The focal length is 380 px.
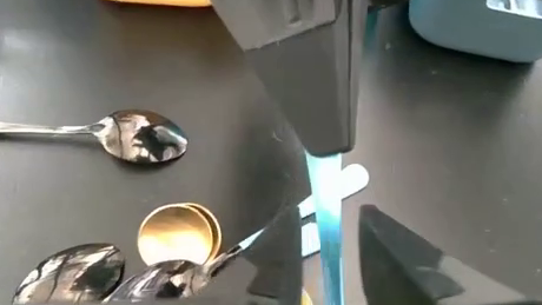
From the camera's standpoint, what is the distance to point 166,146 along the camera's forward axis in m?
0.25

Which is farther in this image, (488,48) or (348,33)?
(488,48)

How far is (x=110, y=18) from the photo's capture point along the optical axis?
317 millimetres

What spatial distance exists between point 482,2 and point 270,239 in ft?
0.85

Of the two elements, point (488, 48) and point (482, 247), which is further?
point (488, 48)

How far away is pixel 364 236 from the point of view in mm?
94

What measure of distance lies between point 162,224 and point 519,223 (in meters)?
0.22

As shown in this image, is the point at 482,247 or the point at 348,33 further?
the point at 482,247

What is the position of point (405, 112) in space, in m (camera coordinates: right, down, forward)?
(0.100, -0.030, 0.281)

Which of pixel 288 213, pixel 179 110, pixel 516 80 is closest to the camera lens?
pixel 288 213

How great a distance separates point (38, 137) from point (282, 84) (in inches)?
8.42

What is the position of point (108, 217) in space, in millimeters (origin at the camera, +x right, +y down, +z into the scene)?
(-97, 39, 233)

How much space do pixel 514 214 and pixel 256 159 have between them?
0.17 m

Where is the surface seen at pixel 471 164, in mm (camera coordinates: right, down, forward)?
(141, 8, 260)

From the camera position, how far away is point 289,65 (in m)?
0.11

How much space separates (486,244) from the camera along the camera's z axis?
0.23 m

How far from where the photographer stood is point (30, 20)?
31.2cm

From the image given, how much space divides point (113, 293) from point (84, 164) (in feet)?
0.32

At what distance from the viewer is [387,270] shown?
79 mm

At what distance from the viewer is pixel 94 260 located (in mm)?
214

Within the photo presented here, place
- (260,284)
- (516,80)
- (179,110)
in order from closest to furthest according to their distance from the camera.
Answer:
(260,284) → (179,110) → (516,80)

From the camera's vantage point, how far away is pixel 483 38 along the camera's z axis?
0.938ft

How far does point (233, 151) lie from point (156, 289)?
0.10m
